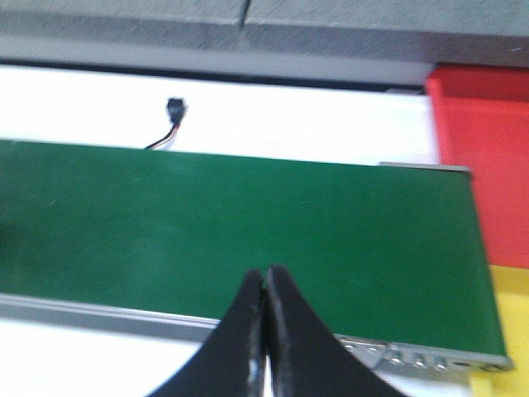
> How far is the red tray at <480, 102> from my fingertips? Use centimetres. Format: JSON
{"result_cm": 44.4}
